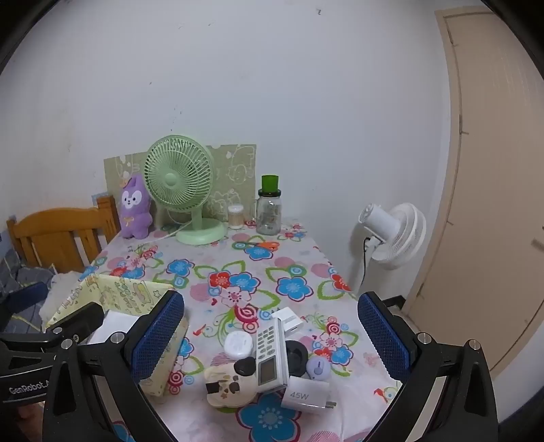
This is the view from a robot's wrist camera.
Q1. Given the spot at (353, 385) and the spot at (254, 124), return the one closer to the camera. Answer in a sentence.
A1. Of the spot at (353, 385) and the spot at (254, 124), the shallower in depth is the spot at (353, 385).

Q2. the spot at (425, 313) further than 70 cm from cam
Yes or no?
A2. yes

Q3. Does the camera see the spot at (333, 225) at a greater distance than the spot at (196, 74)? Yes or no?
A3. yes

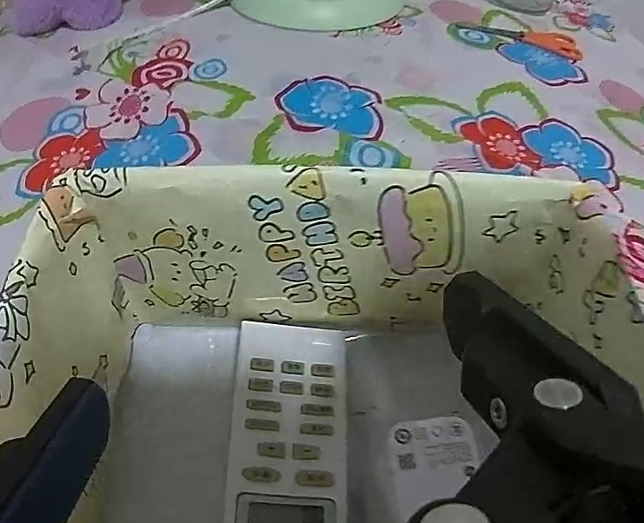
Q4. Given the spot at (194, 393) and the spot at (594, 163), return the one closer to the camera. Answer in a sentence.
A4. Of the spot at (194, 393) and the spot at (594, 163), the shallower in depth is the spot at (194, 393).

Q5. the spot at (172, 485) further than 10 cm from cam
Yes or no?
A5. yes

Q6. Does the camera see the spot at (193, 208) at a greater distance than the spot at (292, 32)? Yes or no?
A6. no

